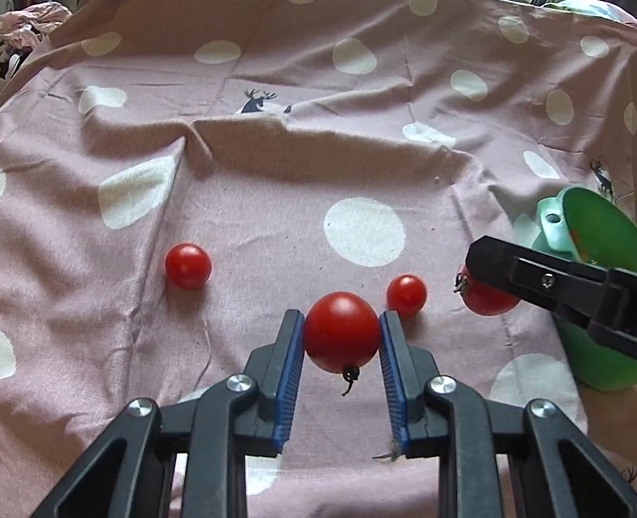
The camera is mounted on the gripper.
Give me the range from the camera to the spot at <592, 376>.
7 inches
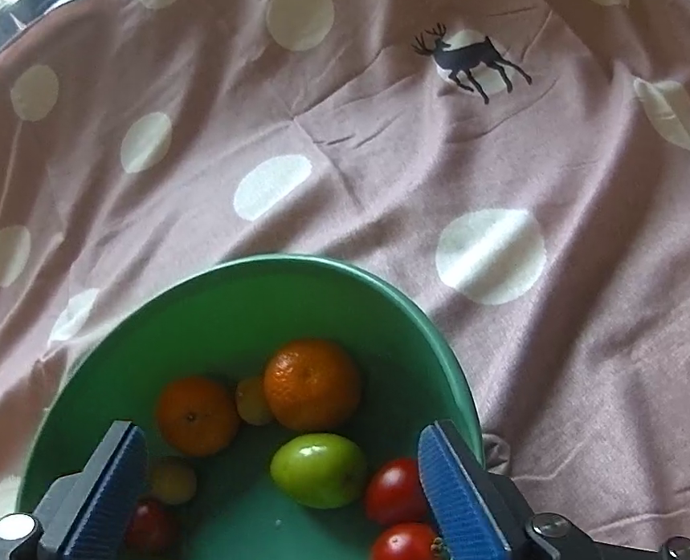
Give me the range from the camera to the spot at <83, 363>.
9 inches
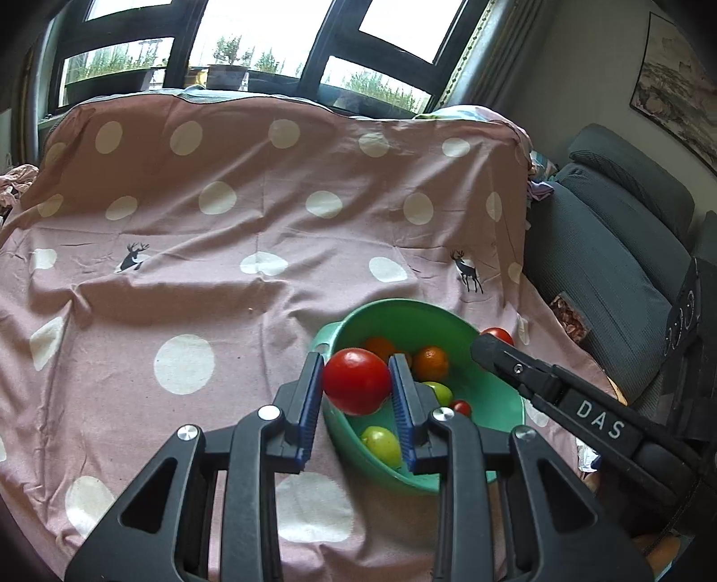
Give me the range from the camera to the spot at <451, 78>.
36 inches
